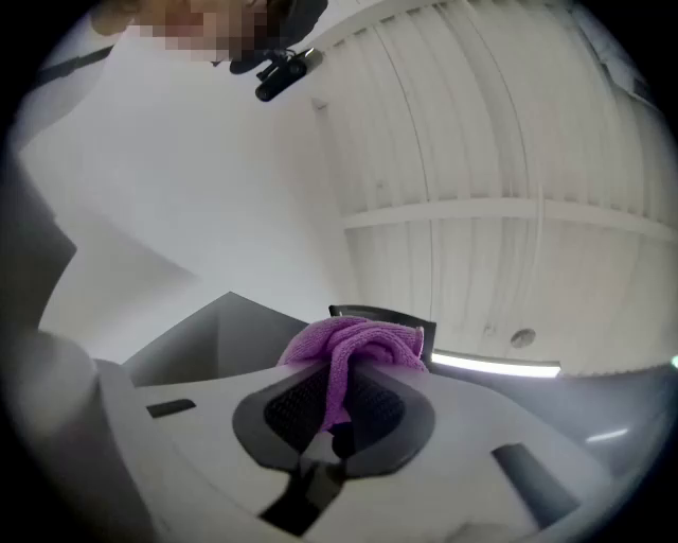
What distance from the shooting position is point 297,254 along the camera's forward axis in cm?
100.2

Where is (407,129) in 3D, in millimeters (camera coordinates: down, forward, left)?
(-1076, 915, -506)

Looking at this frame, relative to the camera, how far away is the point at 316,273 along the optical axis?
3.759 feet

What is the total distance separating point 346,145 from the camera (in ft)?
3.969

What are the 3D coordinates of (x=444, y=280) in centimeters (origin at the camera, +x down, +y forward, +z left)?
(6.7, 120.4, -87.5)

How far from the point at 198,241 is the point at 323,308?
929mm

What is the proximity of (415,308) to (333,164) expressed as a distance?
151.1 cm

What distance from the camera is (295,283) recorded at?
100.2 cm

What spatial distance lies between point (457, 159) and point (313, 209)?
1.094 metres

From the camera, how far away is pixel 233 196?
2.156 feet

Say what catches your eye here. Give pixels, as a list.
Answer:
- cloth (355,350)

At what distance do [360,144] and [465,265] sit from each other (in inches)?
51.96

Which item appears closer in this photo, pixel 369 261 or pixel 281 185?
pixel 281 185

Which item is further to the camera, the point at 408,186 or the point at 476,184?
the point at 408,186

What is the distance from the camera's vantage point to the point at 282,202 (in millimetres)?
882

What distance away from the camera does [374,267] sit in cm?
154.0

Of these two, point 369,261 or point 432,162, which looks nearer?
point 432,162

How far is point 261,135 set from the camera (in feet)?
2.314
